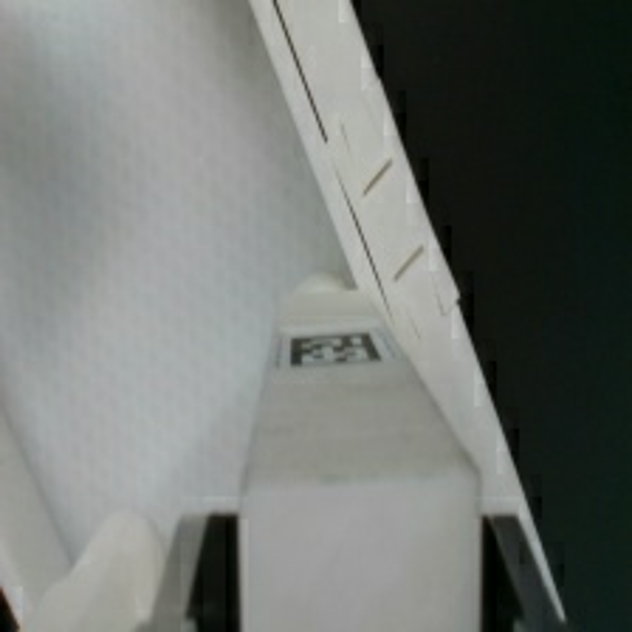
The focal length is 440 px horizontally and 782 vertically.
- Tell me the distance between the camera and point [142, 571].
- about 17.9 cm
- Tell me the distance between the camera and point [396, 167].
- about 15.1 cm
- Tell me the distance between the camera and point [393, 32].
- about 17.4 cm
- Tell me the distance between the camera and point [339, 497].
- about 6.3 cm
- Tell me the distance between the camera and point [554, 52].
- about 17.3 cm
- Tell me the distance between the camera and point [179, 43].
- about 17.6 cm
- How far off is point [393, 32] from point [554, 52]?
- about 6.2 cm
